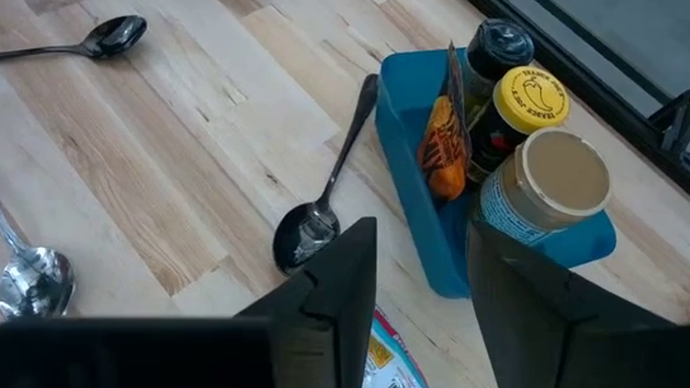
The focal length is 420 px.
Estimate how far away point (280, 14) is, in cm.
39.8
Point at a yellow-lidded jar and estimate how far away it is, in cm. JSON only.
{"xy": [530, 106], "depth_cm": 26.3}
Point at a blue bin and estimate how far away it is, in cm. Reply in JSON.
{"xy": [412, 73], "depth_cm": 33.6}
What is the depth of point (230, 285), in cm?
28.0
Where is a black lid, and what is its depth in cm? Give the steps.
Position in the image: (500, 48)
Edges: (472, 37), (527, 64)
Apparent size = sqrt((527 - 472)^2 + (64 - 37)^2) = 61 px
Actual size: about 4.3 cm
Distance = focal length * actual size / apparent size = 420 * 4.3 / 61 = 29.6 cm
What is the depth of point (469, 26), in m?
0.449
